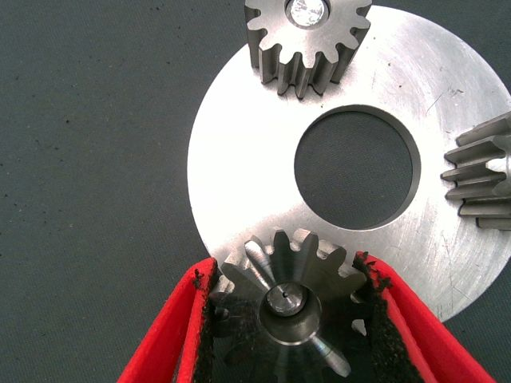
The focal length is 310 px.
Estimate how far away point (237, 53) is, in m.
0.128
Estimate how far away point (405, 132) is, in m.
0.127
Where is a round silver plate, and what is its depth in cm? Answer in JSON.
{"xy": [413, 76], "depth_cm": 12.6}
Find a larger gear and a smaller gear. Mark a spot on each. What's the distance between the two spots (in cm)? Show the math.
Larger gear: at (304, 41), depth ≈ 10.0 cm
Smaller gear: at (481, 175), depth ≈ 10.8 cm
Offset in the image plane ≈ 7.8 cm
Depth offset = 10.8 - 10.0 = 0.8 cm
Distance = √(offset in the image plane² + depth offset²) = √(7.8² + 0.8²) = 7.8 cm
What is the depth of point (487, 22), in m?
0.135
